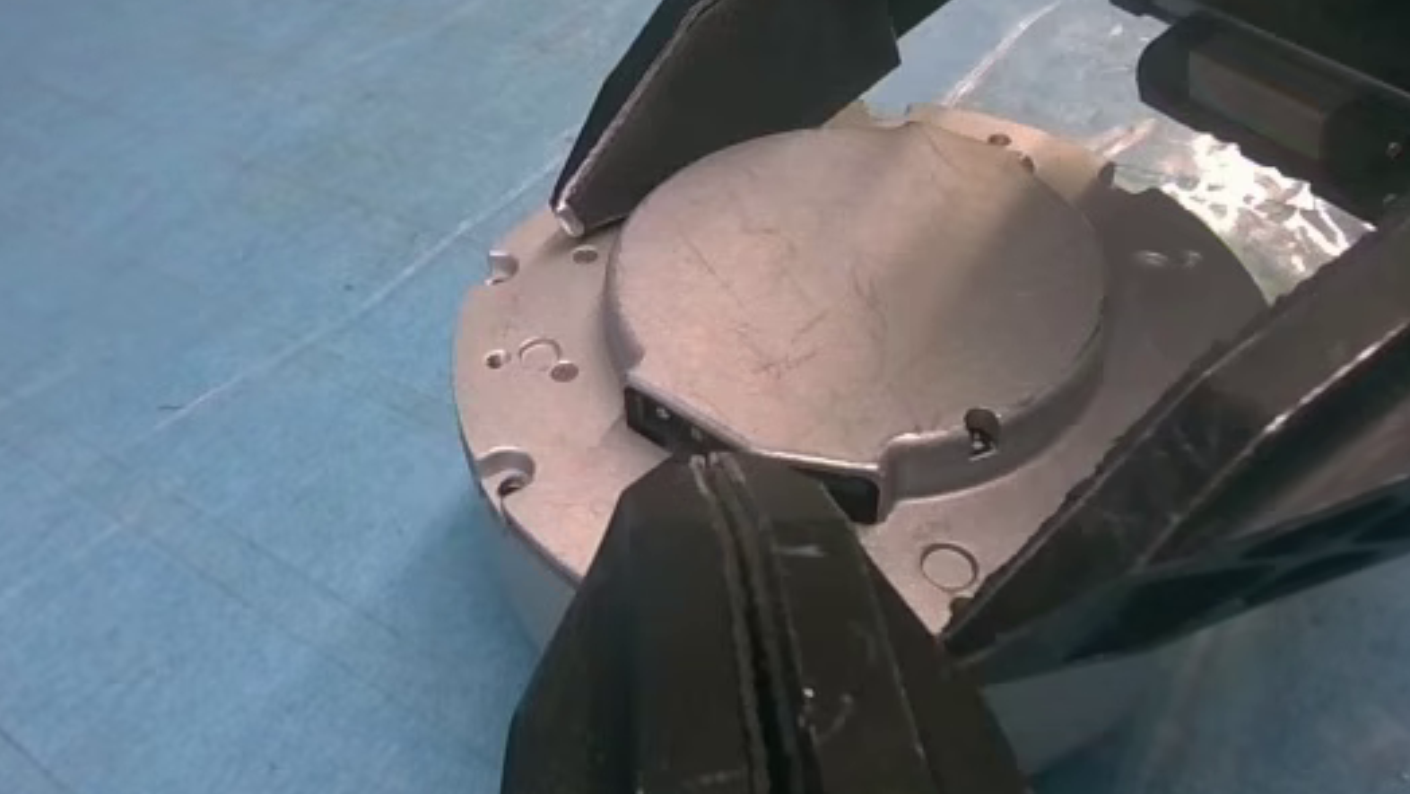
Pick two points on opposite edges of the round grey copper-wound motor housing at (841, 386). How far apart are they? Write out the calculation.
True span ≈ 8.9 cm
Endpoints: (476, 481), (1253, 280)
Span in pixels = sqrt((1253 - 476)^2 + (481 - 280)^2) = 803 px
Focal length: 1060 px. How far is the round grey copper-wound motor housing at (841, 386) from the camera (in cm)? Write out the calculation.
Distance = focal length * true span / span in pixels = 1060 * 8.9 / 803 = 11.7 cm
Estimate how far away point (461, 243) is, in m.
0.208
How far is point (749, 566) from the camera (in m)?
0.075
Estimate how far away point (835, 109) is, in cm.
14.2
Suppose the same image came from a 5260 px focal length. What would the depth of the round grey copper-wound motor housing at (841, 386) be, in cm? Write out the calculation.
Distance = focal length * true span / span in pixels = 5260 * 8.9 / 803 = 58.3 cm
